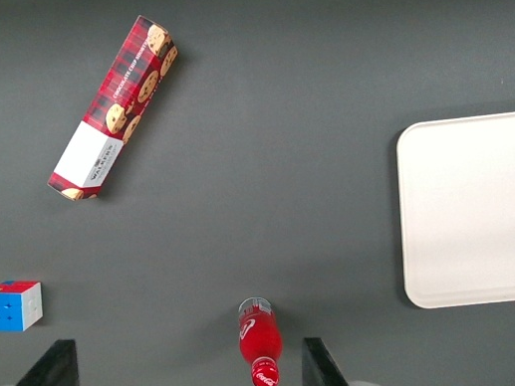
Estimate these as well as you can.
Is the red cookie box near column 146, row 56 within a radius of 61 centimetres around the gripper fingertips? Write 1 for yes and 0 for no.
1
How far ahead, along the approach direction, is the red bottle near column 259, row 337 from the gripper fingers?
Moving straight along its axis, the tool tip reaches the level of the red bottle near column 259, row 337 after 291 millimetres.
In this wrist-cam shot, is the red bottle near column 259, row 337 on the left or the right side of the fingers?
For alignment with the red bottle near column 259, row 337, the direction of travel is right.
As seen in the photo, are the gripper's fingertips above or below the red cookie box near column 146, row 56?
The gripper's fingertips appear below the red cookie box near column 146, row 56 in the photo.
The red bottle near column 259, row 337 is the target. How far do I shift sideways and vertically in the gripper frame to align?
Aligning the claw with the red bottle near column 259, row 337 in gripper coordinates takes 68 millimetres to the right and 147 millimetres down.
